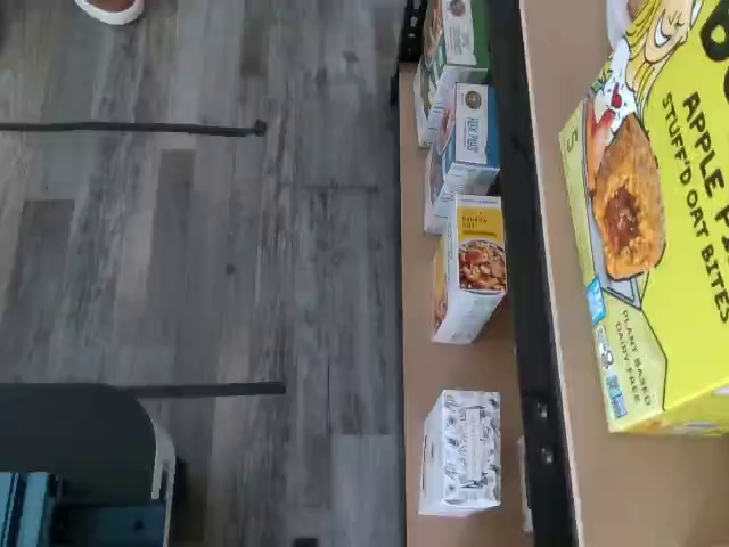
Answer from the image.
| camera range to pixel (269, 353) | 40.0 in |
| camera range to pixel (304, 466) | 38.1 in |
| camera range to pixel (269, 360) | 39.9 in |
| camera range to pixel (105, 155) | 43.9 in |
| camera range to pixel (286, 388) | 39.4 in |
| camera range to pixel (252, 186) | 43.2 in |
